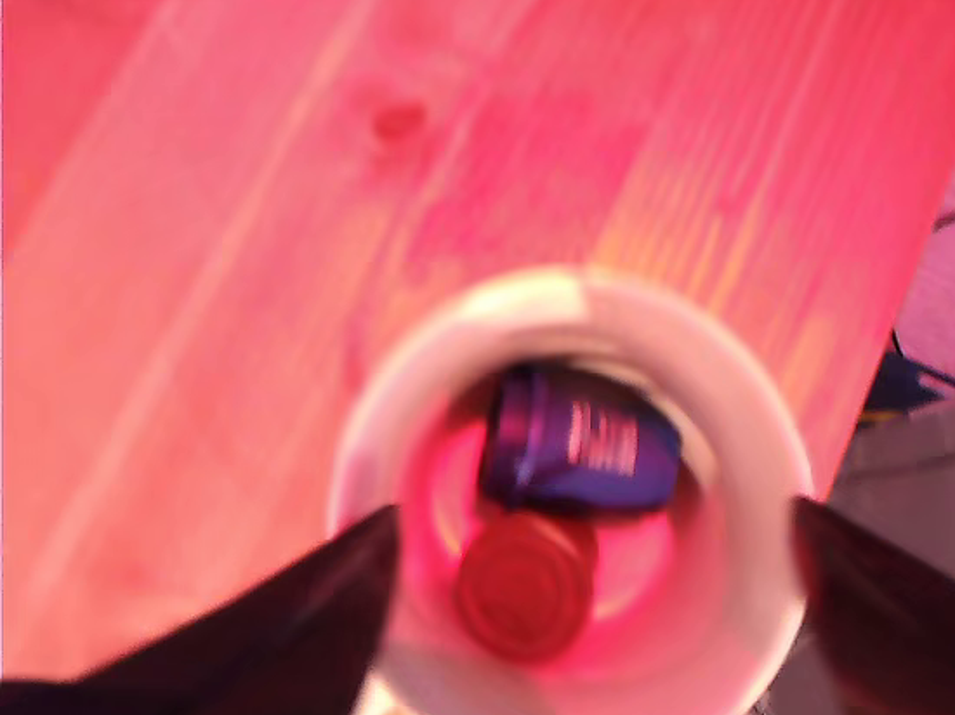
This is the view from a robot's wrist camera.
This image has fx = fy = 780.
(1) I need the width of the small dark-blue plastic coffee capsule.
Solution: 4.3 cm
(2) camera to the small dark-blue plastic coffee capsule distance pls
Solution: 17.1 cm
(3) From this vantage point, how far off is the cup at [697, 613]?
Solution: 16.0 cm
